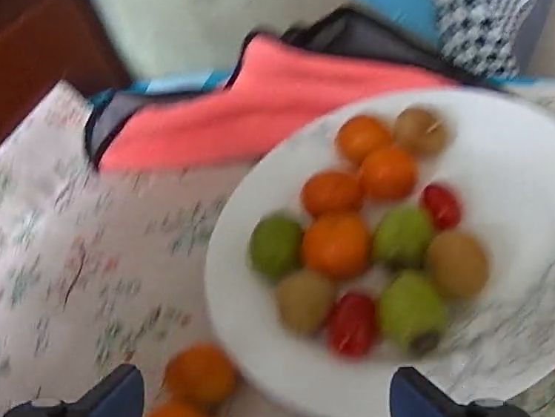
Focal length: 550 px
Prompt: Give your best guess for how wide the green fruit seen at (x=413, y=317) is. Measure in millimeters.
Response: 30 mm

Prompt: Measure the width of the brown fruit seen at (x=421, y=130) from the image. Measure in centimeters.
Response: 3.1 cm

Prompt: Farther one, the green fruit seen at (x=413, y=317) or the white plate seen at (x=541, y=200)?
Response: the white plate

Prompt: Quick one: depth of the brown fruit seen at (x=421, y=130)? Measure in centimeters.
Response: 27.6 cm

